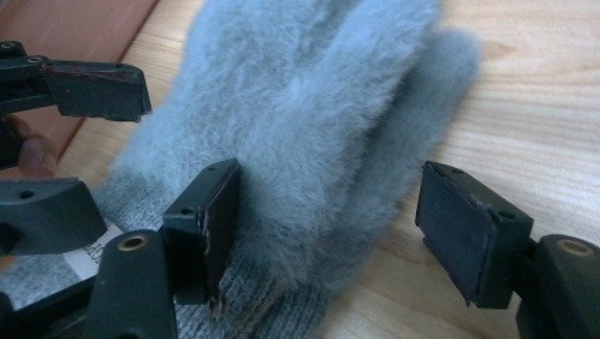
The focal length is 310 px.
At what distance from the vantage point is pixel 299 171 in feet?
0.336

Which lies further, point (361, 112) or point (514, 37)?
point (514, 37)

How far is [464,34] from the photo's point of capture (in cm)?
13.5

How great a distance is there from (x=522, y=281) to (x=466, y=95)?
0.258 feet

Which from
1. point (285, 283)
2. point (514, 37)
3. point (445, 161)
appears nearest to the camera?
point (285, 283)

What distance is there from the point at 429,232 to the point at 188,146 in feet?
0.258

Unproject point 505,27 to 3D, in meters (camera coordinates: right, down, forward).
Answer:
(0.089, -0.061, 0.131)

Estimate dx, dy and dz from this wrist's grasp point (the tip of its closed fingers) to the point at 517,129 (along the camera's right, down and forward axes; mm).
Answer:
(73, -22, 2)

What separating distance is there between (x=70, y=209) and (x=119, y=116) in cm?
9.0

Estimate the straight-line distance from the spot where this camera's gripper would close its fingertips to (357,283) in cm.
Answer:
3.9

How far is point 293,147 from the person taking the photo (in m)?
0.106

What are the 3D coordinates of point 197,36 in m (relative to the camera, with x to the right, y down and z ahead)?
(-0.036, -0.048, 0.109)

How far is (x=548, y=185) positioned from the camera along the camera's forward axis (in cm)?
10.4

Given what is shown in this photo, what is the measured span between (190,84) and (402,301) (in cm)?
10.5

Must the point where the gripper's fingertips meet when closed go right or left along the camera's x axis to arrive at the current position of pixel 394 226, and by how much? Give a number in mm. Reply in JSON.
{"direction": "right", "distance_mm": 25}

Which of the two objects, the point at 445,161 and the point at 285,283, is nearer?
the point at 285,283

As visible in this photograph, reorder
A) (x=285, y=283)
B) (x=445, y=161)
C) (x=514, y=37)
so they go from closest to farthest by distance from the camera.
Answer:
(x=285, y=283) → (x=445, y=161) → (x=514, y=37)

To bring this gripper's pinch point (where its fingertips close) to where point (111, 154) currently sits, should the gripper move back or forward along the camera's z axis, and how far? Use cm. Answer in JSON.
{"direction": "forward", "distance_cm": 9.6}

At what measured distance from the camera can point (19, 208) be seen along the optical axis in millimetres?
65

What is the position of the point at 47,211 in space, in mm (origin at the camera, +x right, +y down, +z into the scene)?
(-55, 9, 66)

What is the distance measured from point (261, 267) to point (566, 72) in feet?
0.433

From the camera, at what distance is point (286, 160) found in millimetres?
105

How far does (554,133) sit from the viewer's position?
0.358ft

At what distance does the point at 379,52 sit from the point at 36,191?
93 mm

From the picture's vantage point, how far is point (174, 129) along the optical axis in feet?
0.333

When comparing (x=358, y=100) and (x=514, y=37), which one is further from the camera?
(x=514, y=37)

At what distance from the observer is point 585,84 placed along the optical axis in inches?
4.38
